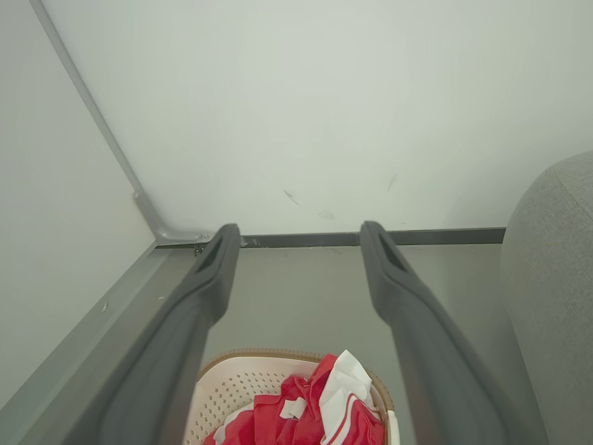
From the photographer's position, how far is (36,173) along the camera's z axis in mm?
686

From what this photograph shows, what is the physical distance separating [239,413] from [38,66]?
2.936ft

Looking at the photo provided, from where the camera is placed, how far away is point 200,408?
464mm

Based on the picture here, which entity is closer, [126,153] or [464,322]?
[464,322]

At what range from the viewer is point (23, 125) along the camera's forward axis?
0.671 meters

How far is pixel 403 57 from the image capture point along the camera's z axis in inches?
23.57

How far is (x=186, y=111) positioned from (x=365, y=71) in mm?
440

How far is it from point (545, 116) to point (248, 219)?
2.353 ft

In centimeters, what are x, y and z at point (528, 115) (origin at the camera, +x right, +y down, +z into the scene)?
(43.5, -19.9, 59.6)

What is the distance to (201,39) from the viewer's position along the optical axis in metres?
0.678

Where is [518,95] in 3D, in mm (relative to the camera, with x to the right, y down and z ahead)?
(407, -231, 583)

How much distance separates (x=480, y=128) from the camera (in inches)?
24.85

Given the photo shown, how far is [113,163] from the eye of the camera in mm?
894

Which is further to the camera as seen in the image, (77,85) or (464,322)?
(77,85)

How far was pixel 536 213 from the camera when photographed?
0.401 meters

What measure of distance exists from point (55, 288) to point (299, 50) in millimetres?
761

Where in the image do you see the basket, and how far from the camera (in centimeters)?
(246, 380), 52.0 centimeters

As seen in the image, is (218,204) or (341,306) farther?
(218,204)
